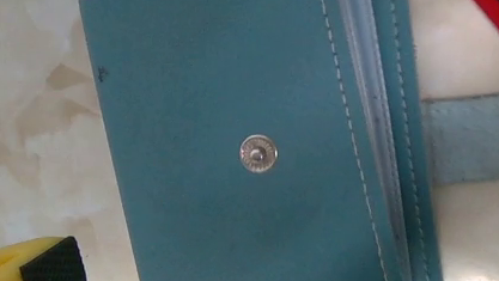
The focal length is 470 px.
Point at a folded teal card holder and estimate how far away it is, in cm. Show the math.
Pixel: (242, 162)
Edges: (115, 166), (420, 124)
Size in the image = √((420 − 115)² + (166 − 124)²) = 308 px
Real size ≈ 7.7 cm
Distance = focal length × real size ÷ size in the image = 470 × 7.7 ÷ 308 = 11.8 cm
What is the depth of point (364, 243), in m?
0.109
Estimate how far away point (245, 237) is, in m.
0.114
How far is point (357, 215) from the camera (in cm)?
10.8
